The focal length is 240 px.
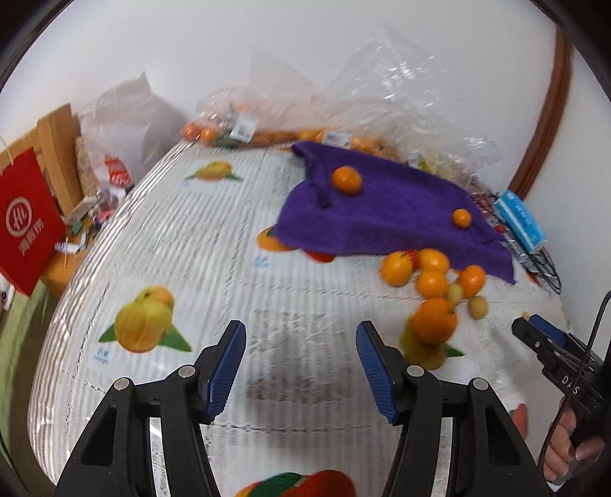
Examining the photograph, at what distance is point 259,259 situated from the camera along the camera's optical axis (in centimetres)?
22.1

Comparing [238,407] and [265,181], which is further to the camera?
[265,181]

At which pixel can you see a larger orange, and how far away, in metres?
[434,321], 0.172 metres

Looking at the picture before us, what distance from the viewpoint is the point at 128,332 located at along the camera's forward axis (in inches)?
5.74

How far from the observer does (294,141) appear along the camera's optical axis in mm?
425

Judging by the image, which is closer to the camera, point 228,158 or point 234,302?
point 234,302

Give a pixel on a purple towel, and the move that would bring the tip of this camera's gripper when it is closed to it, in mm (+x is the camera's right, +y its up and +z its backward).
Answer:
(382, 214), offset (110, 104, -173)

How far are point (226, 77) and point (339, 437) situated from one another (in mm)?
639

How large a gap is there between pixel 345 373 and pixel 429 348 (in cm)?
8.7

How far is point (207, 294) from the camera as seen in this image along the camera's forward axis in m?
0.186

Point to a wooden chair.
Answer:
[57, 152]

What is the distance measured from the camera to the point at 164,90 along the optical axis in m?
0.384

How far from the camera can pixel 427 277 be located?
0.706 feet

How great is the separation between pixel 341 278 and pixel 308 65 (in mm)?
477

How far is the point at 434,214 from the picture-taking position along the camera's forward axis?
1.128ft

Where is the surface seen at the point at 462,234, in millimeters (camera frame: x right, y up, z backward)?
(266, 52, -321)

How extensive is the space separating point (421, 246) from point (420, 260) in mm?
17

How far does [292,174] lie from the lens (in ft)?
1.097

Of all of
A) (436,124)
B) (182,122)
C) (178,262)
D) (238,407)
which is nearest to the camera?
(238,407)

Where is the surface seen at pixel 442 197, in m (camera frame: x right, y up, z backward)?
(0.280, 0.136, -0.393)
